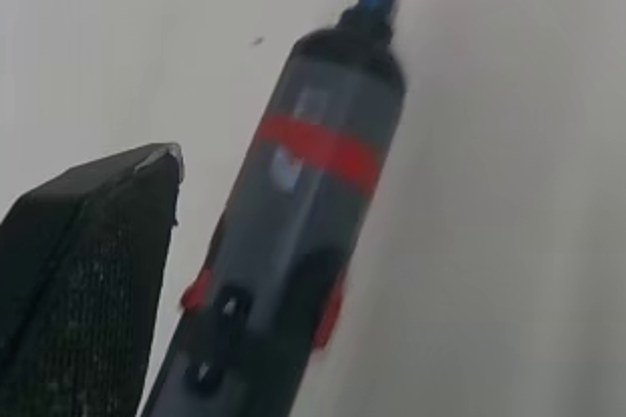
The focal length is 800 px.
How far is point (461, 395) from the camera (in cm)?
19.4
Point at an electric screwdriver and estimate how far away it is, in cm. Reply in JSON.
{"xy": [262, 303], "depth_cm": 16.8}
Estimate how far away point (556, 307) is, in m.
0.20
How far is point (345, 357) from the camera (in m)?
0.20
